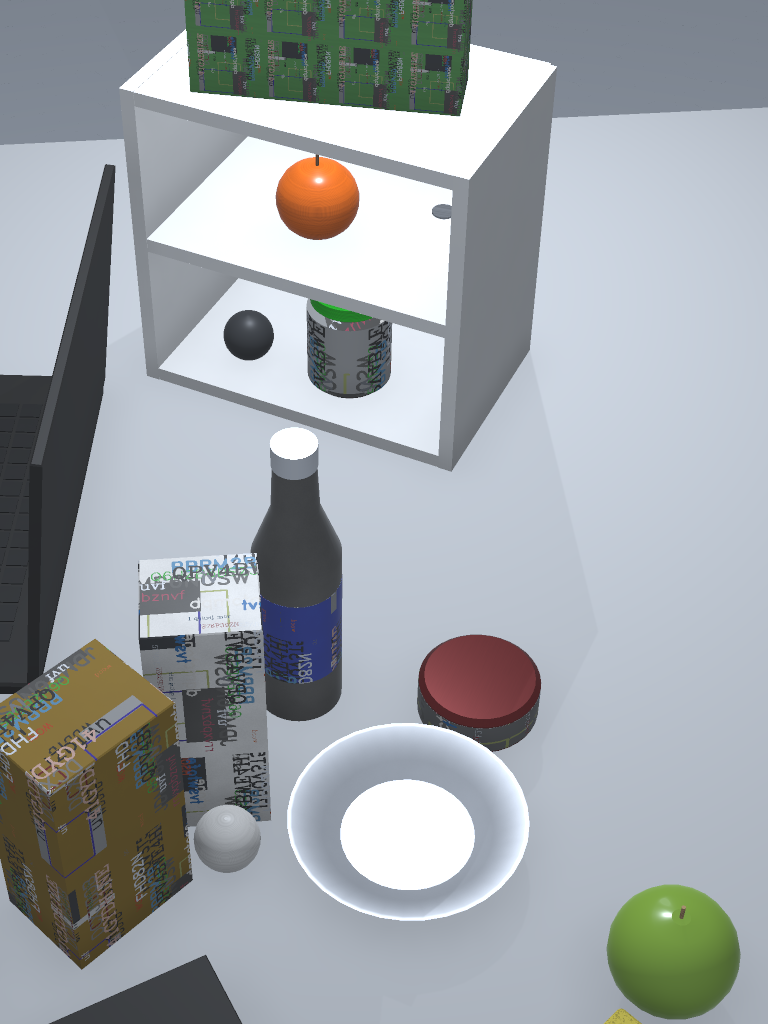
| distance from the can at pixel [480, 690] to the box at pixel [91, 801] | 12.4 in |
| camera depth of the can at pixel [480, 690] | 46.6 in |
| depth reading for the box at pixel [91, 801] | 38.4 in |
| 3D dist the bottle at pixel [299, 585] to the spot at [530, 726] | 8.0 in |
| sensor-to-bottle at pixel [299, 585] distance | 43.9 in |
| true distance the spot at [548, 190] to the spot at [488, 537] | 19.6 in |
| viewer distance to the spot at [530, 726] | 47.0 in |
